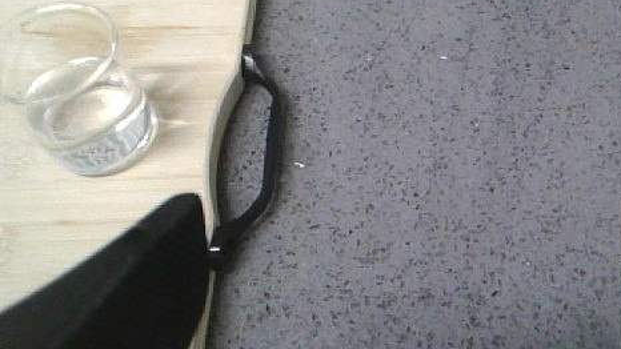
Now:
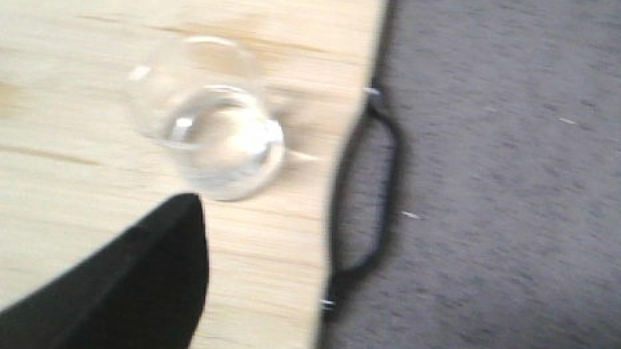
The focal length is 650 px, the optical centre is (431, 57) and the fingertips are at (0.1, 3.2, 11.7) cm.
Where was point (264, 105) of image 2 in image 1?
[135, 83]
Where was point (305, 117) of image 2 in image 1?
[178, 88]
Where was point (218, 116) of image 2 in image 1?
[87, 95]
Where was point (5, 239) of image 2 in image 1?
out of view
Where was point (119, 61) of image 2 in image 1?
out of view
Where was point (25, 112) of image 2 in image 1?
out of view
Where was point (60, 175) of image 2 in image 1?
out of view
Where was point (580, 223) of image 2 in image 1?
[463, 139]
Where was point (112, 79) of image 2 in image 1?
out of view
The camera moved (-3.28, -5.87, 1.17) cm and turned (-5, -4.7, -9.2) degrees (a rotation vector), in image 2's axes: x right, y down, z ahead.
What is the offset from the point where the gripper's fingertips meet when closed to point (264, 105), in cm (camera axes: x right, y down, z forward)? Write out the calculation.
In image 1: (135, 83)
Lens distortion: small
Without the rotation = (135, 83) rotated by (5, 4.7, 9.2) degrees = (200, -16)
Parallax in y = -16 − 105 = -121 px
Pixels from centre = -16 − 57 = -73 px
Depth = (focal length × move down − pixels from centre × move ahead) ÷ parallax = (650 × (-5.87) − (-73) × 1.17) ÷ (-121) = (-3815.5 − (-85.41)) ÷ (-121) = -3730.09 ÷ (-121) = 30.8 cm
Right of the camera = (x − centre x) × depth ÷ focal length = (264 − 431) × 30.8 ÷ 650 = -7.9 cm
Down from the camera = (y − centre y) × depth ÷ focal length = (105 − 57) × 30.8 ÷ 650 = 2.3 cm
From the fingertips = (right, down, depth) − fingertips = (-7.9, 2.3, 30.8) − (0.1, 3.2, 11.7) = (-8.0, -0.9, 19.1) cm
If I closed now, would that point be between the fingertips? no
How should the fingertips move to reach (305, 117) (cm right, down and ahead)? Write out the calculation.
In image 1: (178, 88)
Lens distortion: small
Without the rotation = (178, 88) rotated by (5, 4.7, 9.2) degrees = (240, -4)
Parallax in y = -4 − 117 = -121 px
Pixels from centre = -4 − 57 = -61 px
Depth = (focal length × move down − pixels from centre × move ahead) ÷ parallax = (650 × (-5.87) − (-61) × 1.17) ÷ (-121) = (-3815.5 − (-71.37)) ÷ (-121) = -3744.13 ÷ (-121) = 30.9 cm
Right of the camera = (x − centre x) × depth ÷ focal length = (305 − 431) × 30.9 ÷ 650 = -6.0 cm
Down from the camera = (y − centre y) × depth ÷ focal length = (117 − 57) × 30.9 ÷ 650 = 2.9 cm
From the fingertips = (right, down, depth) − fingertips = (-6.0, 2.9, 30.9) − (0.1, 3.2, 11.7) = (-6.1, -0.3, 19.2) cm
If I closed now, would that point be between the fingertips? no
